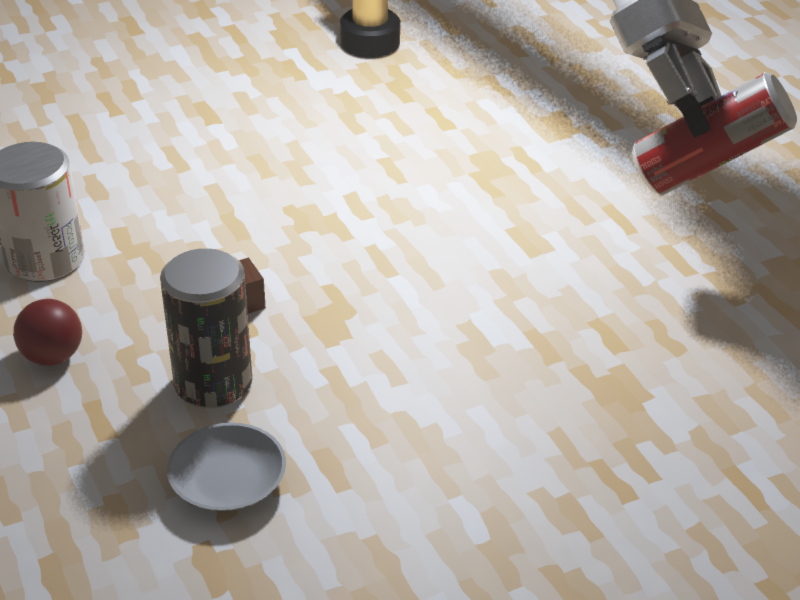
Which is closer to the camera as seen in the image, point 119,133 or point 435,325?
point 435,325

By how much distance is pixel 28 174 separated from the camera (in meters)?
1.168

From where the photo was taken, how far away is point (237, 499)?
3.358 ft

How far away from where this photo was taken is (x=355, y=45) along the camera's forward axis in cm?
154.0

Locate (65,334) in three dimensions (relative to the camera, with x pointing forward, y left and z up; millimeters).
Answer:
(1112, 279, -29)

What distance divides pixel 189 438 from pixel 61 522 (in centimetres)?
11.6

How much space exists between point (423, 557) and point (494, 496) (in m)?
0.082

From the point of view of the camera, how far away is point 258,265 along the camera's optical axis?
125.1cm

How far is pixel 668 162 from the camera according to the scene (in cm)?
114.7

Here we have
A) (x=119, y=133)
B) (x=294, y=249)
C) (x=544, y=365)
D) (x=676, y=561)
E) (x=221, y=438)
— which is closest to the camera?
(x=676, y=561)

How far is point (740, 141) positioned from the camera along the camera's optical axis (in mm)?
1122

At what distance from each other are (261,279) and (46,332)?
0.630 feet

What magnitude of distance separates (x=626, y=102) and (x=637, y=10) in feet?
1.211

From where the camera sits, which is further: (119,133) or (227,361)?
(119,133)

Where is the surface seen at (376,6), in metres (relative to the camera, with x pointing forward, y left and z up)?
(1.522, 0.027, 0.335)

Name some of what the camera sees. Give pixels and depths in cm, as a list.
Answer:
- ball [47, 332]: 110.4 cm

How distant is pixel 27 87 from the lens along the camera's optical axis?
1.490m

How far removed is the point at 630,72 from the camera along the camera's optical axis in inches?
60.43
